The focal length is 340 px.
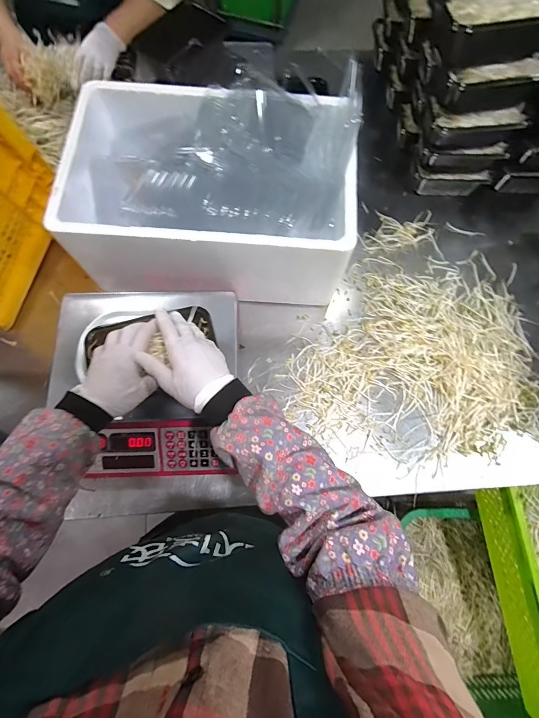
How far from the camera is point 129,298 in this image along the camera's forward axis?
584mm

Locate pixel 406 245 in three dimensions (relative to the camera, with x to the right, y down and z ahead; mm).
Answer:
(297, -247, 736)

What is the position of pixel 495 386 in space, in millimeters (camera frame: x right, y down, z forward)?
(419, 51, 629)

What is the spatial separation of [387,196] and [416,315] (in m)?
0.314

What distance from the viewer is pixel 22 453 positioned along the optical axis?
0.349 m

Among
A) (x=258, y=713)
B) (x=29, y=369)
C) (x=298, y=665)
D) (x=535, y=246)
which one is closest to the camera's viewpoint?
(x=258, y=713)

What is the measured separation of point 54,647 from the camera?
0.778ft

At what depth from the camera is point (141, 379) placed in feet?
1.435

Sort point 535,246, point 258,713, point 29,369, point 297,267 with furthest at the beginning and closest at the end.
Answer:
point 535,246, point 29,369, point 297,267, point 258,713

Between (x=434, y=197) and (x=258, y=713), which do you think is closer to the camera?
(x=258, y=713)

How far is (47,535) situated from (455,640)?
975mm

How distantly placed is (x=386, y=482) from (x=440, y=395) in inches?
7.61

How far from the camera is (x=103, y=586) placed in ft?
0.975

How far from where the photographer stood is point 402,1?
74.5 centimetres

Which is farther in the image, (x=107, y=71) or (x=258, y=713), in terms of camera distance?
(x=107, y=71)

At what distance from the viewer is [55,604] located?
28.2 cm

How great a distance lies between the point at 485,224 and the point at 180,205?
26.52 inches

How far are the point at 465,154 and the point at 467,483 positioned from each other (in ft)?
2.103

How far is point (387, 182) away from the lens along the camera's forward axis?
81.8 cm

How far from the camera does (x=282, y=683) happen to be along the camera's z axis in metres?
0.207

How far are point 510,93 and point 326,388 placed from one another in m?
0.598

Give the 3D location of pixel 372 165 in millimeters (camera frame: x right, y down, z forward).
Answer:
(254, -474, 832)

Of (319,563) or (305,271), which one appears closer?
(319,563)
